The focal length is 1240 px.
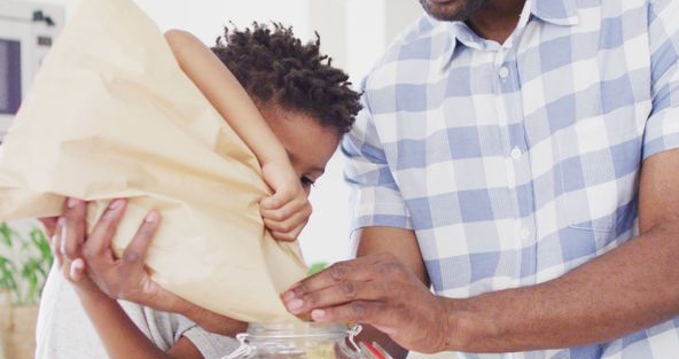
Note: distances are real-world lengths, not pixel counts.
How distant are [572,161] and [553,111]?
0.21 feet

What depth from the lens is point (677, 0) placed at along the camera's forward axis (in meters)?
1.34

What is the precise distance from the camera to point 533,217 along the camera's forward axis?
4.59ft

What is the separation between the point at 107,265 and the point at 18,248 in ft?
10.8

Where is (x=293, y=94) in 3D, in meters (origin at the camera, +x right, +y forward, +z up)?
(-0.05, 1.37, 0.09)

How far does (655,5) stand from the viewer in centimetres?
136

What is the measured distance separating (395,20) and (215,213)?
2073 millimetres

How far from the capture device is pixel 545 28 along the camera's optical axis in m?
1.43

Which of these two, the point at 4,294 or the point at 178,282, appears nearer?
the point at 178,282

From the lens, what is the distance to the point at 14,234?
4025mm

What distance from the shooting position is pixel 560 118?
139cm

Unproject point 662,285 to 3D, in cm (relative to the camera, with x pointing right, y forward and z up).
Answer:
(32, 122, -11)

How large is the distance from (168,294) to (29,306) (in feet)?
9.28

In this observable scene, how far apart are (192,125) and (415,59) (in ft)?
1.81

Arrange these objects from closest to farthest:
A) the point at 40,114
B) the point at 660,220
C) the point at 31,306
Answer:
the point at 40,114
the point at 660,220
the point at 31,306

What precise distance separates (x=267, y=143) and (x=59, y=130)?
0.71 feet

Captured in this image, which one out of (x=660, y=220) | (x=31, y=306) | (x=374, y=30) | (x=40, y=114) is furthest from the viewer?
(x=31, y=306)

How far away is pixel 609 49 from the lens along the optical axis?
4.52ft

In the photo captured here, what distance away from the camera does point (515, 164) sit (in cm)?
142

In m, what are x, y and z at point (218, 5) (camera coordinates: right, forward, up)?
(-0.34, 3.56, 0.50)

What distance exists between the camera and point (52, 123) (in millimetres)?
973

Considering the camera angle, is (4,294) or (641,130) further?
(4,294)

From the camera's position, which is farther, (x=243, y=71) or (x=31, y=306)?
(x=31, y=306)
